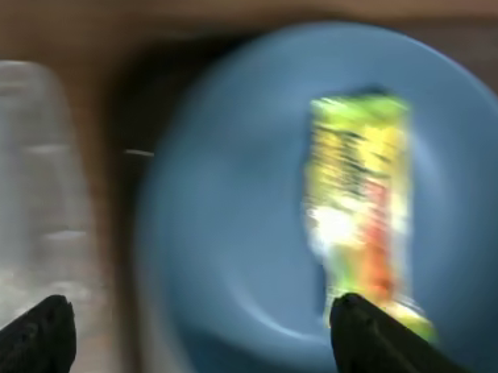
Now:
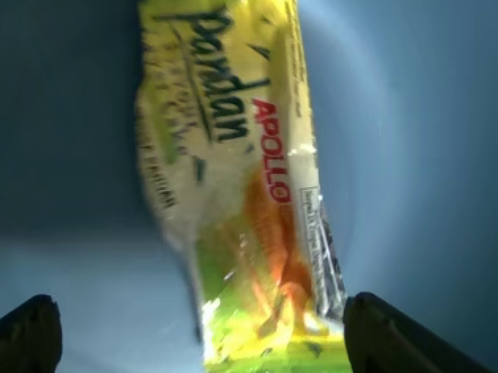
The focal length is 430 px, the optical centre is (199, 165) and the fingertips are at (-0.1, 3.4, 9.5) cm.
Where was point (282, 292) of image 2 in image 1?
[373, 290]
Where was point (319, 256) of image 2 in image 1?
[399, 273]
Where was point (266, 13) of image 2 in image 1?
[392, 142]
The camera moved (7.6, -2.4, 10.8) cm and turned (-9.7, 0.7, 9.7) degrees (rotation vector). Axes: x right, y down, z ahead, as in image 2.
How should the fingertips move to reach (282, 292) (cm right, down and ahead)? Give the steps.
In image 1: (373, 290)
Lens distortion: small
Without the rotation = (373, 290) rotated by (9.7, -0.7, -9.7) degrees = (374, 185)
Parallax in y = 185 - 292 = -107 px
Pixels from centre = 185 - 165 = 20 px
Depth = (focal length * move down - pixels from centre * move ahead) / parallax = (430 * (-2.4) - 20 * 10.8) / (-107) = (-1032 - 216) / (-107) = -1248 / (-107) = 11.7 cm
Right of the camera = (x - centre x) * depth / focal length = (282 - 199) * 11.7 / 430 = 2.3 cm
Down from the camera = (y - centre y) * depth / focal length = (292 - 165) * 11.7 / 430 = 3.5 cm
From the fingertips = (right, down, depth) - fingertips = (2.3, 3.5, 11.7) - (-0.1, 3.4, 9.5) = (2.4, 0.1, 2.2) cm
Between the fingers? no
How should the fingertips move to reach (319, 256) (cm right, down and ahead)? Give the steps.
In image 1: (399, 273)
Lens distortion: small
Without the rotation = (399, 273) rotated by (9.7, -0.7, -9.7) degrees = (397, 165)
Parallax in y = 165 - 256 = -91 px
Pixels from centre = 165 - 165 = 0 px
Depth = (focal length * move down - pixels from centre * move ahead) / parallax = (430 * (-2.4) - 0 * 10.8) / (-91) = (-1032 - 0) / (-91) = -1032 / (-91) = 11.3 cm
Right of the camera = (x - centre x) * depth / focal length = (319 - 199) * 11.3 / 430 = 3.2 cm
Down from the camera = (y - centre y) * depth / focal length = (256 - 165) * 11.3 / 430 = 2.4 cm
From the fingertips = (right, down, depth) - fingertips = (3.2, 2.4, 11.3) - (-0.1, 3.4, 9.5) = (3.3, -1.0, 1.8) cm
Between the fingers? no
